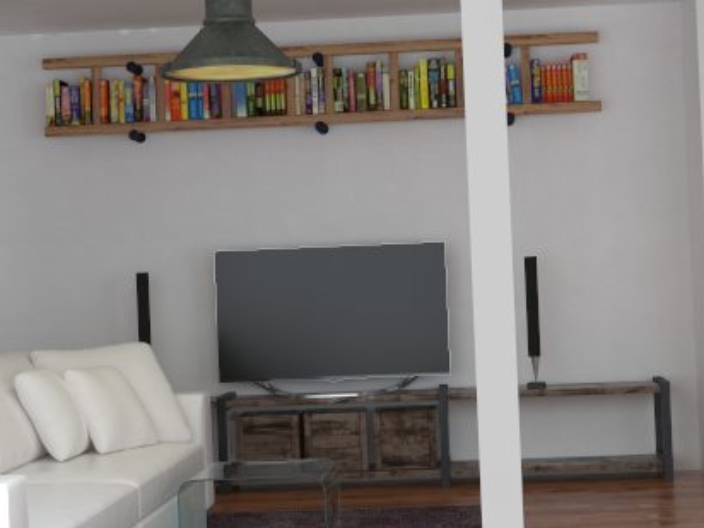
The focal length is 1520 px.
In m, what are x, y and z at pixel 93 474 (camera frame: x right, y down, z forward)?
(-0.97, 0.79, 5.69)

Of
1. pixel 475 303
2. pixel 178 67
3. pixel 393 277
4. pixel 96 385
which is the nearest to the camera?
pixel 475 303

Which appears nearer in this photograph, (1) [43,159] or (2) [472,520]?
(2) [472,520]

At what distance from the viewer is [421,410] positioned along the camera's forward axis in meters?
7.88

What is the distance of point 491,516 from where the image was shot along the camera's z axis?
3187 millimetres

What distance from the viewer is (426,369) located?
799cm

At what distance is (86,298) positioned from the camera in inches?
328

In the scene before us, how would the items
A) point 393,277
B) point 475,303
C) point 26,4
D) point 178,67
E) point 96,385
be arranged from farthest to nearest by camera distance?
point 393,277 → point 26,4 → point 96,385 → point 178,67 → point 475,303

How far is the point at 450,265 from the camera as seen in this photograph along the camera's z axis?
8.17 m

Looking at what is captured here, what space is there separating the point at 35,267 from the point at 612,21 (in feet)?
11.2

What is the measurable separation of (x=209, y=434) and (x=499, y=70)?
13.5 ft

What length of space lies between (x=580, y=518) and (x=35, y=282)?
11.1 ft

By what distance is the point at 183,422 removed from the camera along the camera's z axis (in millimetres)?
6758

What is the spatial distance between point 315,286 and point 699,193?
2.05 meters

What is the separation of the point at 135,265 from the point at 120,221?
0.84ft

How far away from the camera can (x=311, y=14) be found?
8053 mm

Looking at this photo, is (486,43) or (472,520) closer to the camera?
(486,43)

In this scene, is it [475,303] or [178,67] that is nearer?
[475,303]

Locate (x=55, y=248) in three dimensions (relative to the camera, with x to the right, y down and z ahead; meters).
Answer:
(-1.62, -0.08, 8.34)

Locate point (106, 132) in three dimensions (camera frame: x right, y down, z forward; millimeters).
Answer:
(-1317, -707, 8169)

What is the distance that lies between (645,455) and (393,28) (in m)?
2.66

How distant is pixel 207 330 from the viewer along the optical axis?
8.27 m

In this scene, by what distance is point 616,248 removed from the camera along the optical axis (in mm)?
8096
